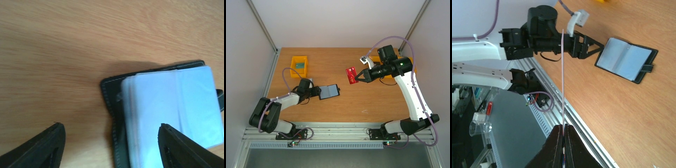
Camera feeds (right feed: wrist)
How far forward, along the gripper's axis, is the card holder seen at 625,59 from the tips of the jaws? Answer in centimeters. 32.4 centimeters or so.
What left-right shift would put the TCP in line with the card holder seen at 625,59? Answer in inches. Close to 7.1 inches right.
